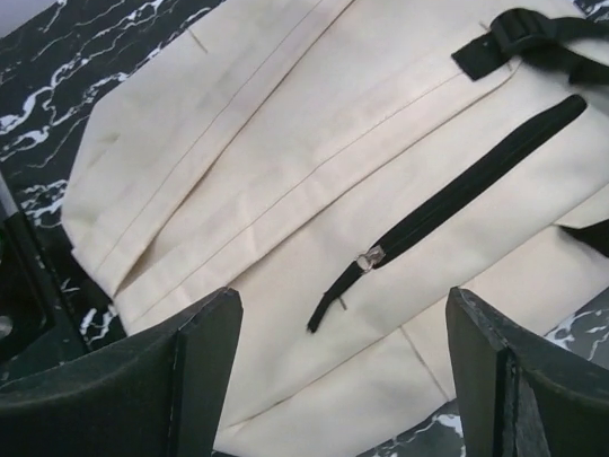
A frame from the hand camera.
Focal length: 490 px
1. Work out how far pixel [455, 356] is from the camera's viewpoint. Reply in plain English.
13.0 cm, roughly.
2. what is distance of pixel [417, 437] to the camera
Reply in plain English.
30.9 cm or so.
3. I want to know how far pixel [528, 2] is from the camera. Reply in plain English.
Close to 30.3 cm.
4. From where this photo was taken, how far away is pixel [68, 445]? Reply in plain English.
That's 6.6 cm.
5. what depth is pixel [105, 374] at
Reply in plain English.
Maybe 8.5 cm.
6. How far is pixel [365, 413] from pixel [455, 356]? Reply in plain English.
Approximately 16.7 cm.
